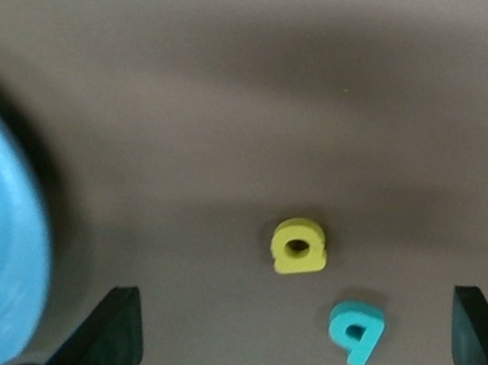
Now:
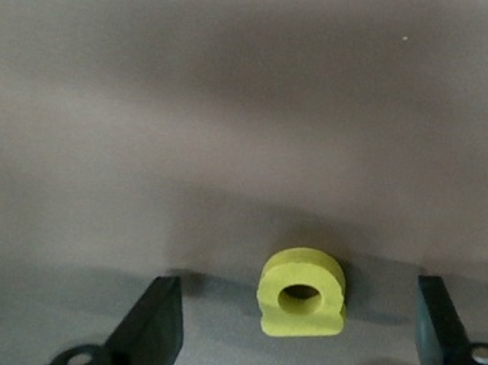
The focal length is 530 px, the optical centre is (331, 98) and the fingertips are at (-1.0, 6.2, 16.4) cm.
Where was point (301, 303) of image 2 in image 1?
[298, 251]
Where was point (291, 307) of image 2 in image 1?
[292, 254]
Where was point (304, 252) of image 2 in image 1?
[298, 220]
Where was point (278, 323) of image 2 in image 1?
[284, 265]
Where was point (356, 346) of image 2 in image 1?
[336, 278]
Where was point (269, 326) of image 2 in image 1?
[279, 266]
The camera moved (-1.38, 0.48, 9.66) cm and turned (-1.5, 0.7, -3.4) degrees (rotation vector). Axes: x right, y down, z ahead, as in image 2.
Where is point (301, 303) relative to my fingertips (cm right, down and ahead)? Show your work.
Match in image 1: (298, 251)
Lens distortion: small
With the camera's turn undone = (298, 251) rotated by (1.5, -0.7, 3.4) degrees = (283, 234)
Disparity in y = 234 − 303 = -69 px
Pixels from centre = 234 − 98 = 136 px
Depth = (focal length × move down − pixels from centre × move ahead) / disparity = (530 × 0.48 − 136 × 9.66) / (-69) = (254.4 − 1313.76) / (-69) = -1059.36 / (-69) = 15.4 cm
Right of the camera = (x − centre x) × depth / focal length = (301 − 331) × 15.4 / 530 = -0.9 cm
Down from the camera = (y − centre y) × depth / focal length = (303 − 98) × 15.4 / 530 = 6.0 cm
From the fingertips = (right, down, depth) − fingertips = (-0.9, 6.0, 15.4) − (-1.0, 6.2, 16.4) = (0.1, -0.2, -1.0) cm
Would closing now pinch that exact spot? yes
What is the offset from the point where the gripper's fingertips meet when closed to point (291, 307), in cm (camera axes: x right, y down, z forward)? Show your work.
Match in image 1: (292, 254)
Lens distortion: small
With the camera's turn undone = (292, 254) rotated by (1.5, -0.7, 3.4) degrees = (277, 236)
Disparity in y = 236 − 307 = -71 px
Pixels from centre = 236 − 98 = 138 px
Depth = (focal length × move down − pixels from centre × move ahead) / disparity = (530 × 0.48 − 138 × 9.66) / (-71) = (254.4 − 1333.08) / (-71) = -1078.68 / (-71) = 15.2 cm
Right of the camera = (x − centre x) × depth / focal length = (291 − 331) × 15.2 / 530 = -1.1 cm
Down from the camera = (y − centre y) × depth / focal length = (307 − 98) × 15.2 / 530 = 6.0 cm
From the fingertips = (right, down, depth) − fingertips = (-1.1, 6.0, 15.2) − (-1.0, 6.2, 16.4) = (-0.1, -0.2, -1.2) cm
Would closing now pinch that exact spot? yes
